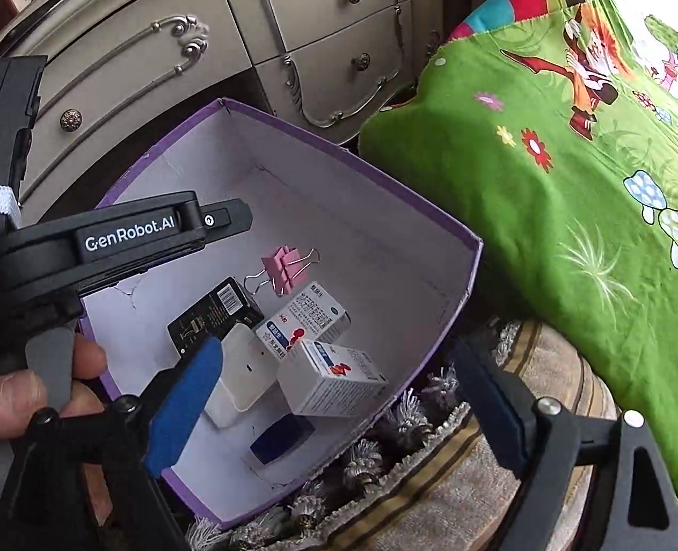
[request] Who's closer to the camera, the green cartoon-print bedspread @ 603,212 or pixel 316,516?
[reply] Between the green cartoon-print bedspread @ 603,212 and pixel 316,516, the one more in the foreground is pixel 316,516.
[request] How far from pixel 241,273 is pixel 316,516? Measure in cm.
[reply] The vector from pixel 316,516 to pixel 241,273 has a length of 25.9 cm.
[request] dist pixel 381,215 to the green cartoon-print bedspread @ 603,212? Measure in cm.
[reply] Measured point to point, pixel 381,215 and the green cartoon-print bedspread @ 603,212 are 17.6 cm apart.
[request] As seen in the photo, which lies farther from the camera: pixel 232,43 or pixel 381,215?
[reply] Of pixel 232,43 and pixel 381,215, the more distant from the viewpoint is pixel 232,43.
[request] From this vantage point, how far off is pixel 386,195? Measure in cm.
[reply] Relative to the camera, pixel 386,195 sits at a depth of 22.8 cm.
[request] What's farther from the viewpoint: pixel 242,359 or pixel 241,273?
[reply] Measured from the camera, the farther of pixel 242,359 and pixel 241,273 is pixel 241,273.
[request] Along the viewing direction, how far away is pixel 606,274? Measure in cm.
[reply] By my estimate, pixel 606,274 is 16.5 cm from the camera.
